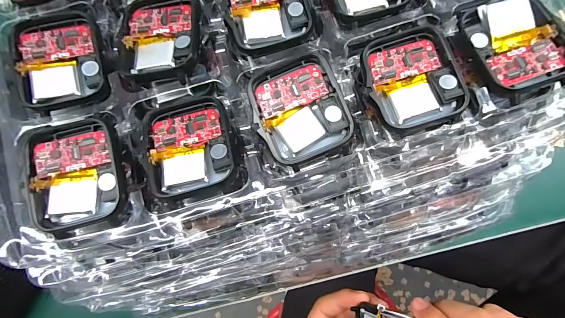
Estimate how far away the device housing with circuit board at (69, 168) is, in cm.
12.7
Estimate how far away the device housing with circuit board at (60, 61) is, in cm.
13.9
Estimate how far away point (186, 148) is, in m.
0.128
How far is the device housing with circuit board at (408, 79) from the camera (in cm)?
13.1
